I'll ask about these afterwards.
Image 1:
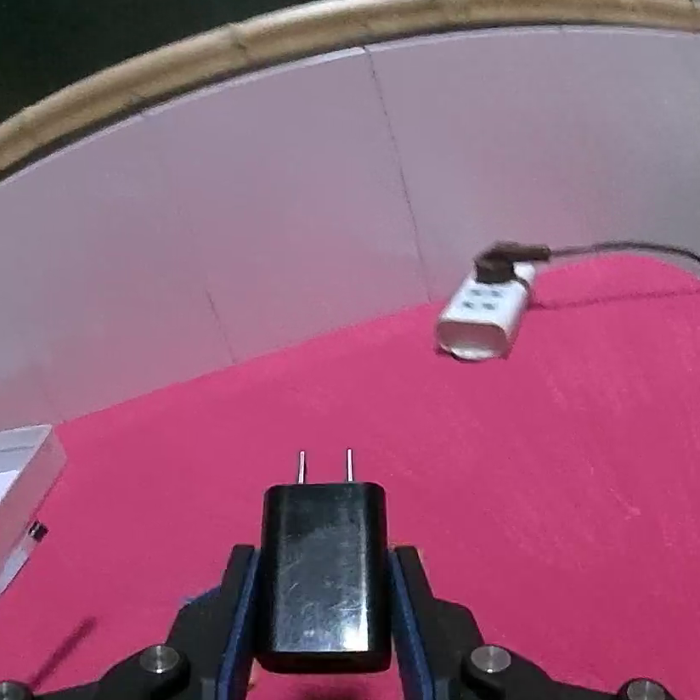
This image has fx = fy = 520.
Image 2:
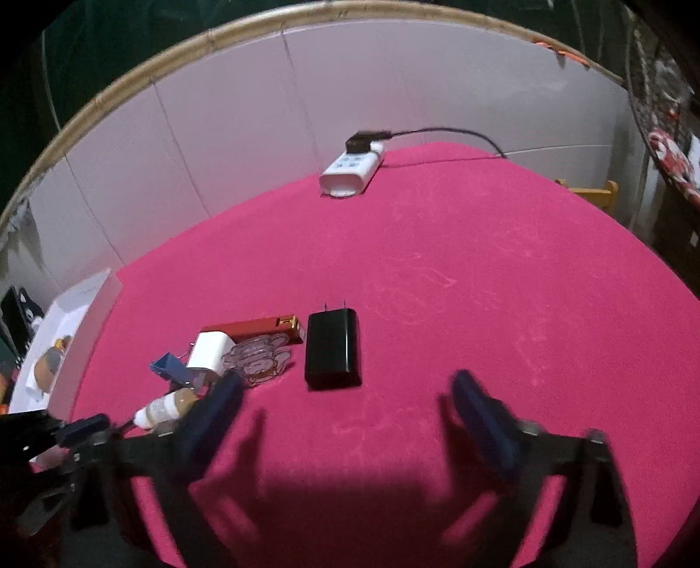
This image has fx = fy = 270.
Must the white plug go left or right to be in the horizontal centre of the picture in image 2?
Right
